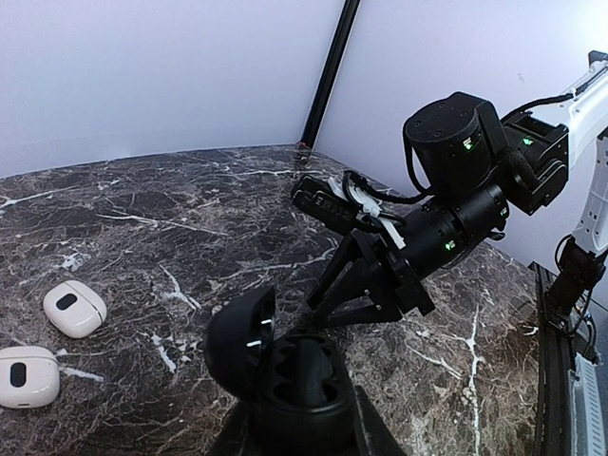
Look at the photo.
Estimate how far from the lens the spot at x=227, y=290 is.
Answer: Depth: 0.314 m.
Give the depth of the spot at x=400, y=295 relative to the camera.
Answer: About 0.245 m.
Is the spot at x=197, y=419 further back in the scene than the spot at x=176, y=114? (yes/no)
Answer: No.
